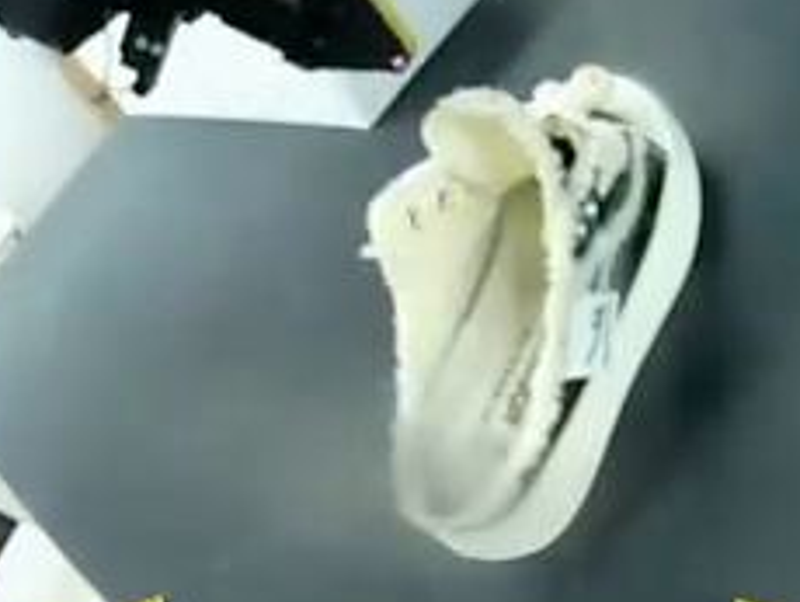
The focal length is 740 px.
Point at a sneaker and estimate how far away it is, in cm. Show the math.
Location: (509, 301)
Endpoints: (371, 237), (640, 360)
Span in the image = √((640 − 371)² + (360 − 237)²) = 296 px
Actual span ≈ 12.4 cm
Depth = focal length × actual span ÷ span in the image = 740 × 12.4 ÷ 296 = 31.0 cm
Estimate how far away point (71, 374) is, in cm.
50.6
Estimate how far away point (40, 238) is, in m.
0.654
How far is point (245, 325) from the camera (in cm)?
45.3
